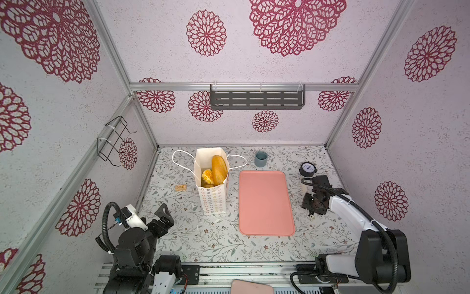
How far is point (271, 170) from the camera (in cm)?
111.1
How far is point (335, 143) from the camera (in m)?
1.235
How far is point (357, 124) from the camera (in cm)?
100.4
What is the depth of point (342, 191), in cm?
63.2
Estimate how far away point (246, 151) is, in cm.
121.1
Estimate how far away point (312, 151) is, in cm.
121.5
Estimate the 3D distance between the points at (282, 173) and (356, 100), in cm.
56.2
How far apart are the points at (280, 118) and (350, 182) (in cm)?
57.7
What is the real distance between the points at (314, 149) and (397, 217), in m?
0.572
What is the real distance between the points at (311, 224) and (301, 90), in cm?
68.1
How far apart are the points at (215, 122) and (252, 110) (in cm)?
24.2
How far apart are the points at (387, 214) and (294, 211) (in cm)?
39.2
